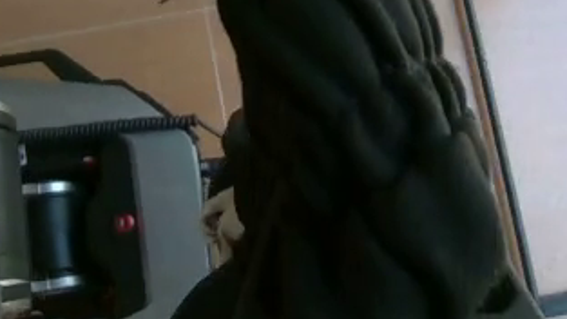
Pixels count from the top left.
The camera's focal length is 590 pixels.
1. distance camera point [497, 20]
122.2cm
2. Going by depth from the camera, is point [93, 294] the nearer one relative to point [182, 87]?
Yes
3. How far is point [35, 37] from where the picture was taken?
120.2cm
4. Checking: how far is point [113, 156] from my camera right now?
93.1cm
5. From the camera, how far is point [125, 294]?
90.8cm
